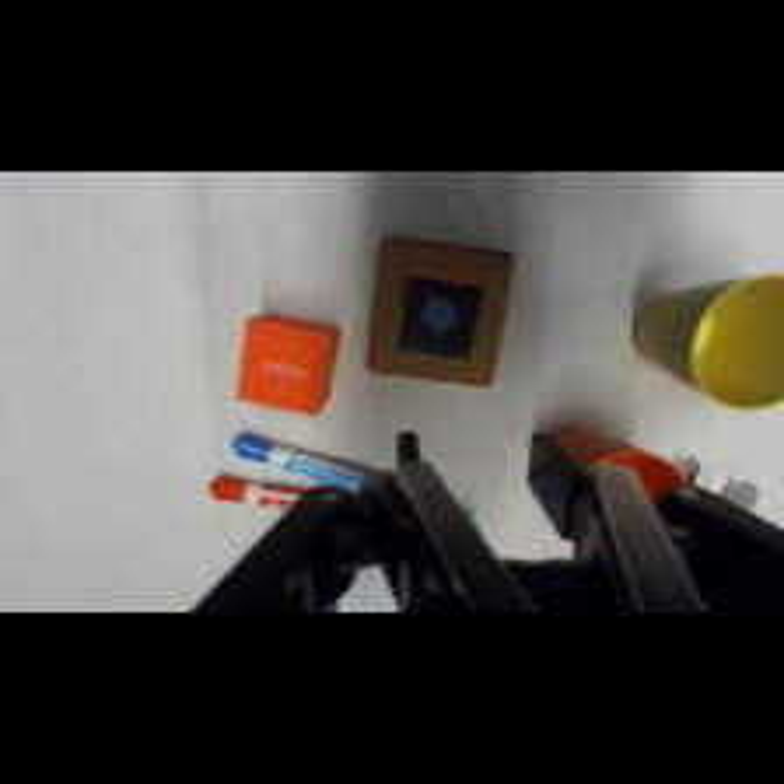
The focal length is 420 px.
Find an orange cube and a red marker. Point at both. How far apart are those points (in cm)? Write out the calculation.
Orange cube: at (288, 362), depth ≈ 28.1 cm
Red marker: at (253, 491), depth ≈ 34.4 cm
Difference across the image ≈ 11.0 cm
Depth difference = 34.4 − 28.1 = 6.3 cm
Distance = √(difference across the image² + depth difference²) = √(11.0² + 6.3²) = 12.7 cm
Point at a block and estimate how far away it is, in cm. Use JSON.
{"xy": [442, 313], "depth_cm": 28.7}
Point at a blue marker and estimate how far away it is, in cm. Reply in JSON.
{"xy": [299, 460], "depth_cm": 33.8}
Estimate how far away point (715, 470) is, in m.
0.35
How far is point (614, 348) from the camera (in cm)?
33.0
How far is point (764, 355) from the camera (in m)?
0.28
